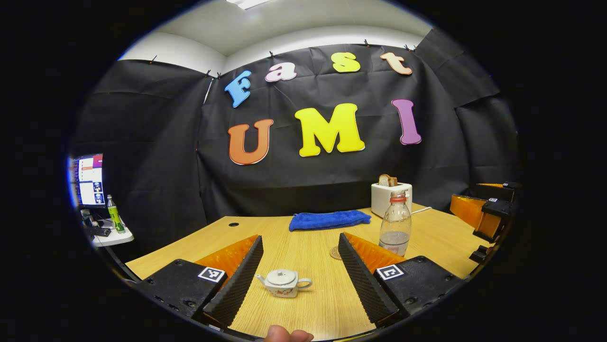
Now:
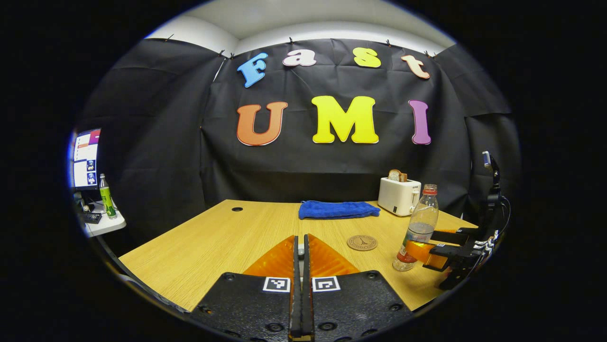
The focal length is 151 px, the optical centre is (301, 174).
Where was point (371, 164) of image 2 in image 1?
[360, 171]
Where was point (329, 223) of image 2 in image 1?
[317, 233]
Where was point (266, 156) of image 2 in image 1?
[258, 173]
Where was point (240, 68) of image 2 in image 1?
[227, 88]
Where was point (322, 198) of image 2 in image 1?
[315, 209]
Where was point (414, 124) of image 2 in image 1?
[400, 124]
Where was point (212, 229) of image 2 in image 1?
[208, 243]
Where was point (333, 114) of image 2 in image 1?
[317, 126]
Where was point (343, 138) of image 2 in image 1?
[329, 149]
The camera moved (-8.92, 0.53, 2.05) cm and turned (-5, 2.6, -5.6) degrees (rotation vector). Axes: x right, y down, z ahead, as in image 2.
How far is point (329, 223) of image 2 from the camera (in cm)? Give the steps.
Match in image 1: (317, 233)
Lens distortion: too large to triangulate
Depth ~ 52.8 cm
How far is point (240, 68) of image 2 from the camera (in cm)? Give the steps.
Match in image 1: (227, 88)
Lens distortion: too large to triangulate
Depth ~ 81.6 cm
